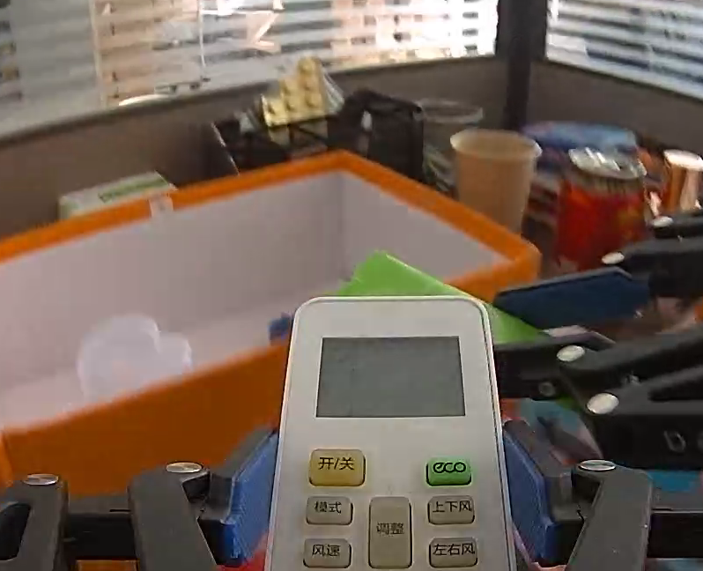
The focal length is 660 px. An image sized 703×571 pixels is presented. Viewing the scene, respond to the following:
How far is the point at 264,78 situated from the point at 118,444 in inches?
17.49

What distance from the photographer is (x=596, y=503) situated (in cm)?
8.7

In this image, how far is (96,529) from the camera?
87 mm

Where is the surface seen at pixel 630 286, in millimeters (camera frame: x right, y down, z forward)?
(93, 1, 206)

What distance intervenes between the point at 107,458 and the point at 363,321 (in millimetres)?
133

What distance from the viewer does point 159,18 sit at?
1.703 ft

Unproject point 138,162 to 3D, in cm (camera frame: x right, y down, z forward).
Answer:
(-18.9, -10.7, 55.3)

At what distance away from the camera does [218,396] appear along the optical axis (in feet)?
0.84

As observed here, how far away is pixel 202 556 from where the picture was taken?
0.08m

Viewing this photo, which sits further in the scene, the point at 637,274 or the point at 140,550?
the point at 637,274

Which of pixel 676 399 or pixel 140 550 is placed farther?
pixel 676 399

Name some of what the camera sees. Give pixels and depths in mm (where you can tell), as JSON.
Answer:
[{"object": "green tube", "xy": [394, 277]}, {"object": "open orange box", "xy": [76, 446], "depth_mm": 230}, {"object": "white remote control", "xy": [388, 446], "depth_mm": 142}]

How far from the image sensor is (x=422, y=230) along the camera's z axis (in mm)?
425

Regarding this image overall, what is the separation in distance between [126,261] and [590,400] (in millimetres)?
332

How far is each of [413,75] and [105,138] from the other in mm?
341

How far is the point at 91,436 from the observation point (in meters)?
0.23

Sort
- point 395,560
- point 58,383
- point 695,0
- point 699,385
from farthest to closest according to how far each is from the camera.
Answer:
1. point 695,0
2. point 58,383
3. point 699,385
4. point 395,560

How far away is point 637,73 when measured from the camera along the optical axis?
644 mm
